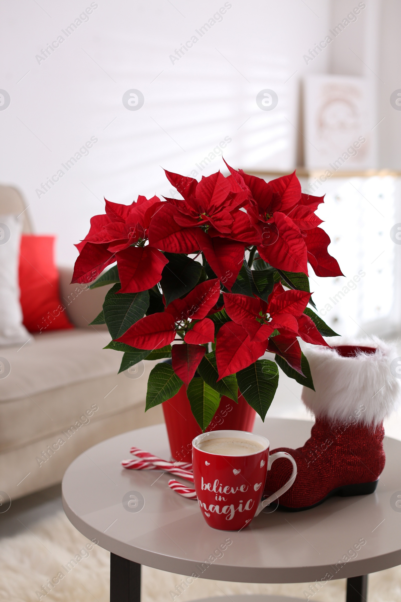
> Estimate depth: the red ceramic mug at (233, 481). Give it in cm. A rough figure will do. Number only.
91
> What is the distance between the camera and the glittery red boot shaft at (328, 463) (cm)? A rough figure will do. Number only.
99
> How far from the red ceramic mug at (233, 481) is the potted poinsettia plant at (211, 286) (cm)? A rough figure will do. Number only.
22
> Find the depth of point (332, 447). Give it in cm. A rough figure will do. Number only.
99
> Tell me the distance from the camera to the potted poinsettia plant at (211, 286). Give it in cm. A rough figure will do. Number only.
92
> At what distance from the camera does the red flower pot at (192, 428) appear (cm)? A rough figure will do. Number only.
106
